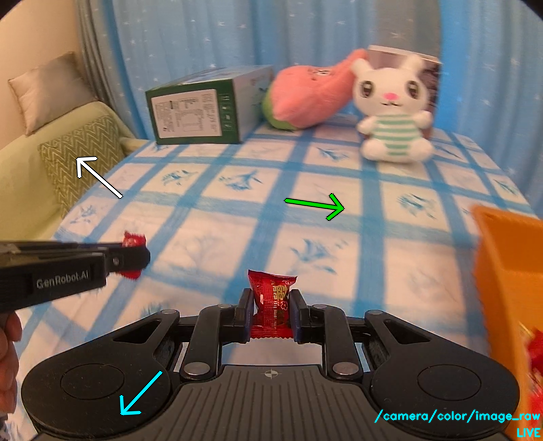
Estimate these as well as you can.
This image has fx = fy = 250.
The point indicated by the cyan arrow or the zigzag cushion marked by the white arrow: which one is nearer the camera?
The point indicated by the cyan arrow
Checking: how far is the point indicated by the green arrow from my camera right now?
298 mm
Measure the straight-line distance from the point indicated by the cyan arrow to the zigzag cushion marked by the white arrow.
1184 mm
